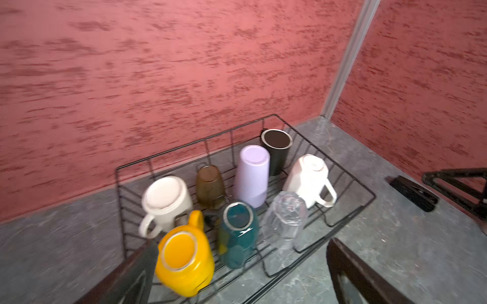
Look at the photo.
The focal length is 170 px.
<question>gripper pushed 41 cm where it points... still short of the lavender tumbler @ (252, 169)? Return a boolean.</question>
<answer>False</answer>
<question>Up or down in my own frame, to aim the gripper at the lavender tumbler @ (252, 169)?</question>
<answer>The gripper should go down.</answer>
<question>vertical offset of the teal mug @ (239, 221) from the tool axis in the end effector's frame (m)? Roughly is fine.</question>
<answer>The up/down offset of the teal mug @ (239, 221) from the tool axis, in the tool frame, is 0.13 m down.</answer>
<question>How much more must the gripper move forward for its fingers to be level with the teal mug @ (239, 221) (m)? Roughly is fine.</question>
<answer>The teal mug @ (239, 221) is 0.14 m ahead.</answer>
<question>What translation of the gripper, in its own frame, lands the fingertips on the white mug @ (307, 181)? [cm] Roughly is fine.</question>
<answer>Move 14 cm to the right, 13 cm down and 24 cm forward.</answer>
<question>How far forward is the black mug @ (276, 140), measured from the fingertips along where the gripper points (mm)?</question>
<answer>Roughly 354 mm.</answer>
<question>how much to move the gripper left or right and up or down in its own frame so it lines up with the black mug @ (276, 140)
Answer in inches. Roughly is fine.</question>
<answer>To line the gripper up with the black mug @ (276, 140) in its own frame, it should move 4 in to the right and 4 in down.</answer>
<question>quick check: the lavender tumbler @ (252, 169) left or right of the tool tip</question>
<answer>Going by the photo, right.</answer>
